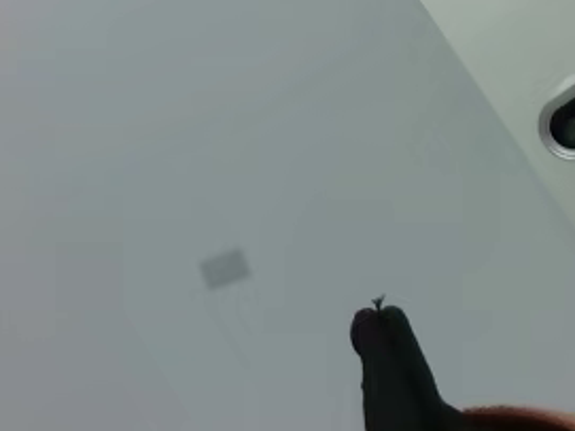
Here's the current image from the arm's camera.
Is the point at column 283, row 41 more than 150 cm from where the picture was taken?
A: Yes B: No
B
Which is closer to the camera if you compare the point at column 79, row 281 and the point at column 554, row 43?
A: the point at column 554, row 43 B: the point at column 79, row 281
B
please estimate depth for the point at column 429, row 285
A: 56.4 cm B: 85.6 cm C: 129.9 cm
B
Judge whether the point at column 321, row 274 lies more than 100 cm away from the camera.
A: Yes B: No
B
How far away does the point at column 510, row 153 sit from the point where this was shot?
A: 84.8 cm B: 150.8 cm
A
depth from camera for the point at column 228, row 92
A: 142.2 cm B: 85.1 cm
B
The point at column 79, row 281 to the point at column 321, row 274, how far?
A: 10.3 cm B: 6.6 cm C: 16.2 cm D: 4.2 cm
C
